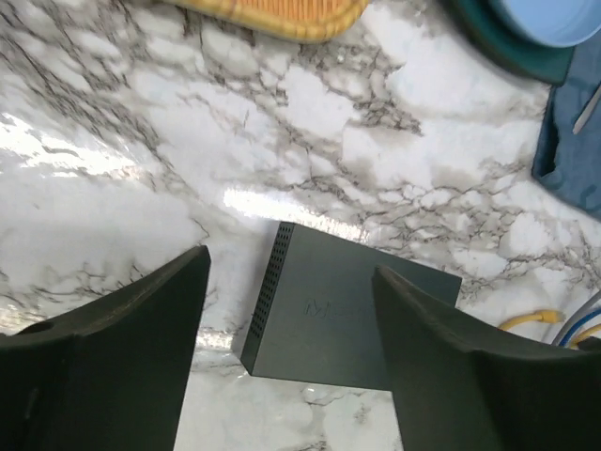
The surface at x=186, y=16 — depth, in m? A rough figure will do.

Its depth is about 0.22 m.

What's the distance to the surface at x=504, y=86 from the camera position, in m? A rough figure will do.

0.34 m, roughly.

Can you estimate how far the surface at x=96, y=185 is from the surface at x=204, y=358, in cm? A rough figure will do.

It comes to 12 cm.

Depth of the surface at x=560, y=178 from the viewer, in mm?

That's 357 mm.

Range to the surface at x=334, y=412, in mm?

The camera is 285 mm from the surface at x=334, y=412.

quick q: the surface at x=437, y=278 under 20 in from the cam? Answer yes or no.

Yes.

